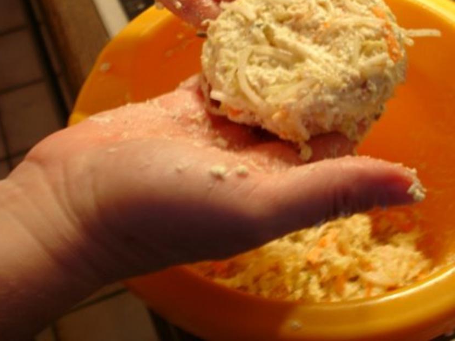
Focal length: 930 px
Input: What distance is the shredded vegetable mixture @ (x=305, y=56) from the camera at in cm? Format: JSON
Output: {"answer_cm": 41.2}
